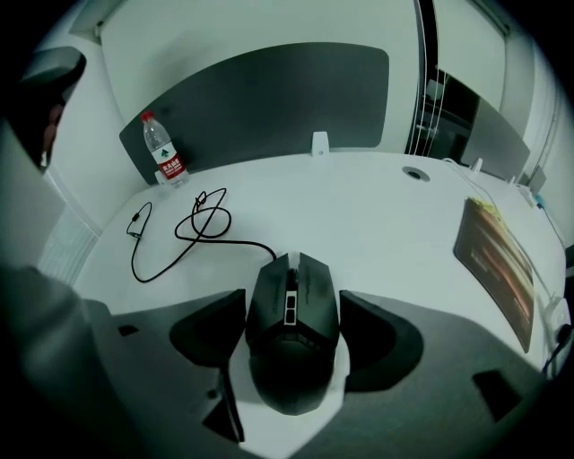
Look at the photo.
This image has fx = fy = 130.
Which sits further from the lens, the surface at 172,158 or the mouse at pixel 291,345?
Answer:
the surface at 172,158
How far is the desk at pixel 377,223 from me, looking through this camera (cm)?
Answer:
15.3 centimeters
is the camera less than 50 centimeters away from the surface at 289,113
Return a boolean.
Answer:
true
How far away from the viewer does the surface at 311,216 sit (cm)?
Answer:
17.5 centimeters
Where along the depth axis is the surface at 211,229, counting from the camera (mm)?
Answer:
184 millimeters
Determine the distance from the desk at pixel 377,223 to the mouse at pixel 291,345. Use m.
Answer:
0.160 meters
